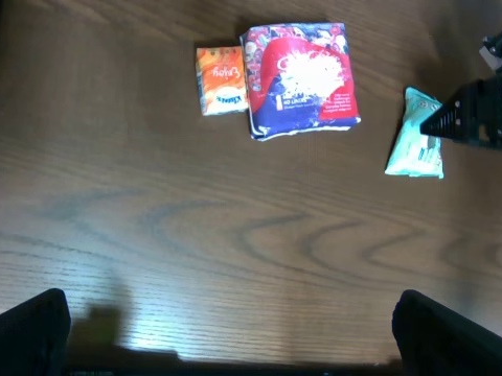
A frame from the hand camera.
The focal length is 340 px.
Q: Quick check: fingertips to the orange packet, along the approach axis, how far? Tell me briefly.
A: It's 34.3 cm.
Q: aligned with the orange packet within 4.4 cm? Write 1 for yes and 0 for no.
A: 1
